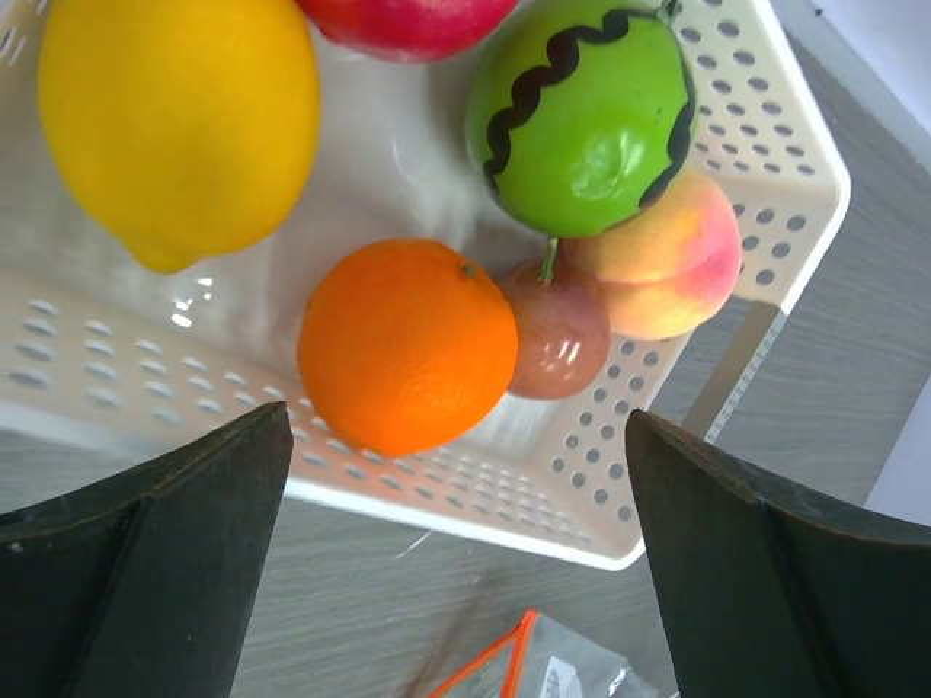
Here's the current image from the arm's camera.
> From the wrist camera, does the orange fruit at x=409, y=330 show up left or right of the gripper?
left
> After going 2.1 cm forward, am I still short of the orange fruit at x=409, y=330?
yes
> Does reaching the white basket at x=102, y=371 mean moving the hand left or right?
left
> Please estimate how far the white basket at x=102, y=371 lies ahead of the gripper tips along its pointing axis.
approx. 0.7 cm
